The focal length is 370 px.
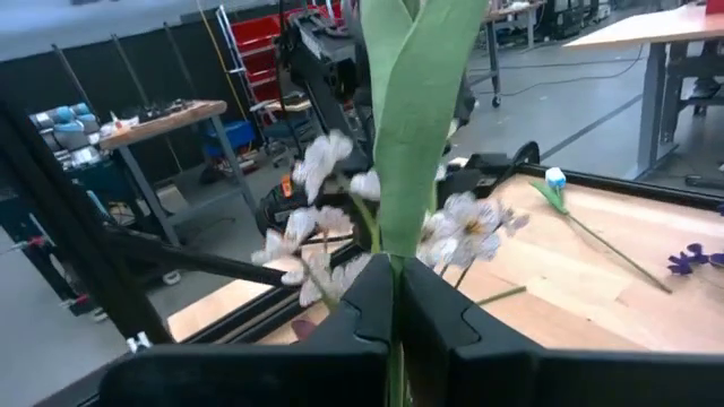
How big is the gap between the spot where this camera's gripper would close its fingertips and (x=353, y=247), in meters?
0.535

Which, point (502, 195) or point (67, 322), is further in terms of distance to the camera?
point (67, 322)

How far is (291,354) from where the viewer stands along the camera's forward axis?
0.111 feet

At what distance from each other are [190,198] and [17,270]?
1.720 m

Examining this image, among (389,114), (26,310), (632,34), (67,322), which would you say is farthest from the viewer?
(26,310)

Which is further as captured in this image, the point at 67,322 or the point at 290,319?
the point at 67,322

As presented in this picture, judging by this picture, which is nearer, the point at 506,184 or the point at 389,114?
the point at 389,114

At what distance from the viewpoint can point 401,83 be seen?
9.8cm

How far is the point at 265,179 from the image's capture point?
3.461 metres

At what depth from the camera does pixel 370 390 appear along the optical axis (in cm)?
3.5

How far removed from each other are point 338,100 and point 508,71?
17.915 ft

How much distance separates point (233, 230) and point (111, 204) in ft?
2.593

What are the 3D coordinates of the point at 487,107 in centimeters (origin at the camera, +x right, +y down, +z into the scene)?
(133.6, -105.8, 393.0)

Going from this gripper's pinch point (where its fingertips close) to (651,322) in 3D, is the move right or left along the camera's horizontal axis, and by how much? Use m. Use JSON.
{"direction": "right", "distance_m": 0.309}

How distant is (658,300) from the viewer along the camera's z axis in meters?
0.423

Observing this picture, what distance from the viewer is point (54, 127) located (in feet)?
5.974

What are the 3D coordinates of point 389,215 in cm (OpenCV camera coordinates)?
(0.8, 0.3, 10.7)

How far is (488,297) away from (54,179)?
51.1 cm

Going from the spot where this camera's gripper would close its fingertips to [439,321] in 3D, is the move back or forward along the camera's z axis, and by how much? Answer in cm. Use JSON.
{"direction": "back", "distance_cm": 4.2}

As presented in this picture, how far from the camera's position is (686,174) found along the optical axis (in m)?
1.980

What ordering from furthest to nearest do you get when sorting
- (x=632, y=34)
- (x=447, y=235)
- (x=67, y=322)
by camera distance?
(x=67, y=322) > (x=632, y=34) > (x=447, y=235)

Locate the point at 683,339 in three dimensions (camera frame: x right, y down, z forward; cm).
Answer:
(33.3, 13.9, 37.4)

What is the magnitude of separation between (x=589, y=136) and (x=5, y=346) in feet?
13.207

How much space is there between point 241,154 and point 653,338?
3937mm

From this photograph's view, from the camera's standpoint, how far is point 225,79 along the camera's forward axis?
4010mm

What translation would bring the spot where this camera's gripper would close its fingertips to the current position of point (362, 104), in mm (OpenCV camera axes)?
(-12, -117, 247)

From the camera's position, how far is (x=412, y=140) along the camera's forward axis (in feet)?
0.331
